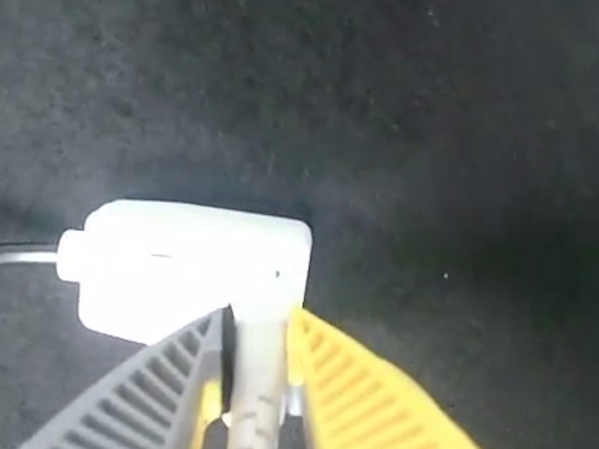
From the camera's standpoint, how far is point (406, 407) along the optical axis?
10.3cm

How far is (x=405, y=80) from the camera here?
0.137 meters

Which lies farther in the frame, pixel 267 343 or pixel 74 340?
pixel 74 340

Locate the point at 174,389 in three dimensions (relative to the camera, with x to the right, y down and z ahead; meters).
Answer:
(-0.020, 0.026, 0.107)

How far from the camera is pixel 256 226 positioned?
0.464 feet

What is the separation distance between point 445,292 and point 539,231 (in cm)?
2.3

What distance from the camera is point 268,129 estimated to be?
141 mm

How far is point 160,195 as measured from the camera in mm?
145

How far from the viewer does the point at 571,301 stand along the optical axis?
147 mm

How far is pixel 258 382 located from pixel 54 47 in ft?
0.260

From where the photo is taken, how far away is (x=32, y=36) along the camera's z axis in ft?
0.452

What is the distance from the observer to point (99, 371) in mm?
157

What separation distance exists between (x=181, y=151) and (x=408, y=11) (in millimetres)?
54

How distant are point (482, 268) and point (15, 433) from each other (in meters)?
0.116

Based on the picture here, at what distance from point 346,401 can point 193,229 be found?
0.052m

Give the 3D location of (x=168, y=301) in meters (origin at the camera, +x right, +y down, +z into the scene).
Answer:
(-0.028, 0.016, 0.142)

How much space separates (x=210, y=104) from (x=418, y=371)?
74 millimetres

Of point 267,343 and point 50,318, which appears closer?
point 267,343

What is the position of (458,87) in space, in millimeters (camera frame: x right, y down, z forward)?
(32, -27, 137)

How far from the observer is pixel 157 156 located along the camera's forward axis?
0.143 metres
